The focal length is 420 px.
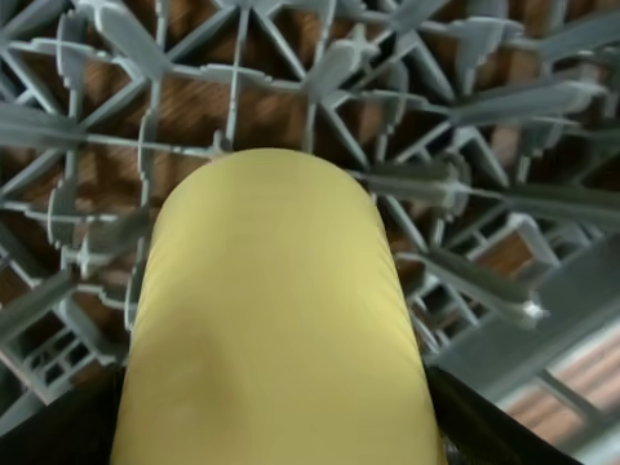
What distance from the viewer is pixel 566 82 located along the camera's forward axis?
14.0cm

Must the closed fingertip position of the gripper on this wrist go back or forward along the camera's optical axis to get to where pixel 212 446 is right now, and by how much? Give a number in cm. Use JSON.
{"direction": "back", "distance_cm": 2.9}

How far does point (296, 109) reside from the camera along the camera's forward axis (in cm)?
20.7

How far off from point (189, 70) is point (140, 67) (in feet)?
0.087

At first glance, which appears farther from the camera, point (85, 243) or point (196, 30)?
point (196, 30)

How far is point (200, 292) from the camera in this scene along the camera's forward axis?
0.270 ft

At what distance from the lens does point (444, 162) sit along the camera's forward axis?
0.709 ft

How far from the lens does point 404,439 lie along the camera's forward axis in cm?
7.3

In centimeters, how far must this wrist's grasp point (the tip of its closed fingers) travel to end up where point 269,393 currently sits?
2.5

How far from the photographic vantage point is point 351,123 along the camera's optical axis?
0.696 feet

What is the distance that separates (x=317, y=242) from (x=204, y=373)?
0.036 meters

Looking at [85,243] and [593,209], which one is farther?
[593,209]

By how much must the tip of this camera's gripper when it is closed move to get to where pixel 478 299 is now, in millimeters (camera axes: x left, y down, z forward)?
(-77, -8, 81)

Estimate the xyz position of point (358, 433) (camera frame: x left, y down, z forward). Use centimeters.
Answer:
(-0.8, 3.3, 7.0)

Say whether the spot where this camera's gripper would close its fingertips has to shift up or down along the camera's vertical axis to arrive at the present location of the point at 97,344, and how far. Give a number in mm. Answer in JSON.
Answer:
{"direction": "down", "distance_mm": 24}

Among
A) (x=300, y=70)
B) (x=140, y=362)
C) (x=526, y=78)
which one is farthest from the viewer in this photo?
(x=526, y=78)

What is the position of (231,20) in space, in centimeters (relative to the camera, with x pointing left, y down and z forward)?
(3.7, -10.0, 19.3)

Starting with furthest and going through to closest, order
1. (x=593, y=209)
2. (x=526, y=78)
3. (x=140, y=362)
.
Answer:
(x=526, y=78), (x=593, y=209), (x=140, y=362)

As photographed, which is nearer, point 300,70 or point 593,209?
point 593,209

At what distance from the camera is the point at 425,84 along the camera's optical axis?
0.693 feet

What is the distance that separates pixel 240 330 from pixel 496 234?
0.616ft

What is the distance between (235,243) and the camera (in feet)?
0.291

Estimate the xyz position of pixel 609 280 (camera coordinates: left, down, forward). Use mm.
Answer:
(-140, 23, 210)

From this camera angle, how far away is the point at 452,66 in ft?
0.696

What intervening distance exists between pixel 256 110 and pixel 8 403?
0.188 m

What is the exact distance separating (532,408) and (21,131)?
222 millimetres

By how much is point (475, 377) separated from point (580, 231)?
9.8cm
